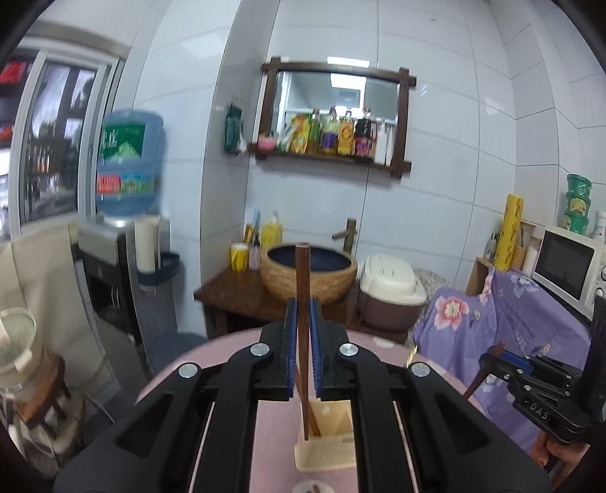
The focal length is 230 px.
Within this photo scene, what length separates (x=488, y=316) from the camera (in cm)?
66.1

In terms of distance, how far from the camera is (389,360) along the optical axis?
56.3cm

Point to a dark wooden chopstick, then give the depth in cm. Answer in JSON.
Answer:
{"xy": [303, 288], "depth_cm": 11.7}

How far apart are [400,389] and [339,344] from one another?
0.100 ft

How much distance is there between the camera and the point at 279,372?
0.071 m

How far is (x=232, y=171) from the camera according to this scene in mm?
958

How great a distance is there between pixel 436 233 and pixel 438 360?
0.653 metres

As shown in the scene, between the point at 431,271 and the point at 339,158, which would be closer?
the point at 339,158

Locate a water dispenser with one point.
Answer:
(128, 163)

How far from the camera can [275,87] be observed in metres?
0.973

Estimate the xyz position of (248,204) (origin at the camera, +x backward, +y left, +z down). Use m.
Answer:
(-1.167, 0.280, -0.213)

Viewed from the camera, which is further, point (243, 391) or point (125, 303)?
point (125, 303)

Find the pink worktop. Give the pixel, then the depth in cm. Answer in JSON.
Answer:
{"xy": [273, 429], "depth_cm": 34.1}

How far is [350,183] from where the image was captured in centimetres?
105.7

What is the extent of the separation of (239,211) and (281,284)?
19.84 inches

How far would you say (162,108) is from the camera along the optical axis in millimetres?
706

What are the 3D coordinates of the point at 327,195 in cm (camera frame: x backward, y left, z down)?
(-109.0, -11.8, -23.9)

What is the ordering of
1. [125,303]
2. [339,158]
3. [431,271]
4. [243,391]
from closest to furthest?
[243,391] < [125,303] < [339,158] < [431,271]

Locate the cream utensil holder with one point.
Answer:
(325, 440)

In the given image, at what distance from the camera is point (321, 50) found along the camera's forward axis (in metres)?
0.891

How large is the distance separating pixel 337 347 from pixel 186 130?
2.974 ft
